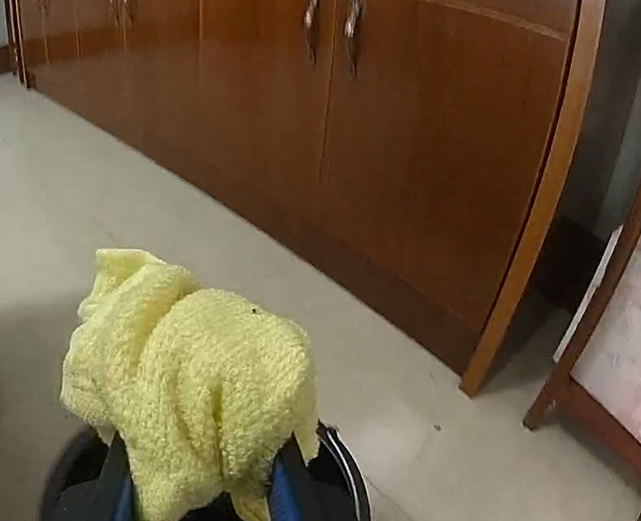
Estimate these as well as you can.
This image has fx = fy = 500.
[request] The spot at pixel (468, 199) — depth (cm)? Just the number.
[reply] 70
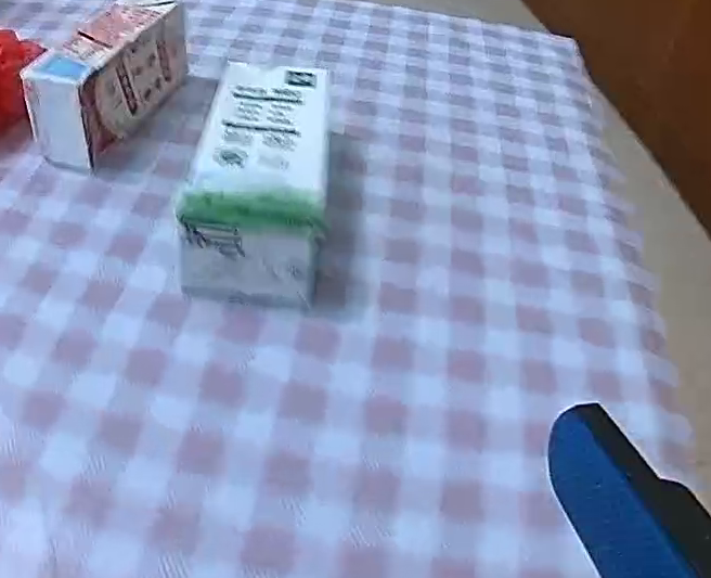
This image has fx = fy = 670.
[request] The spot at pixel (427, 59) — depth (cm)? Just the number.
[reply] 42
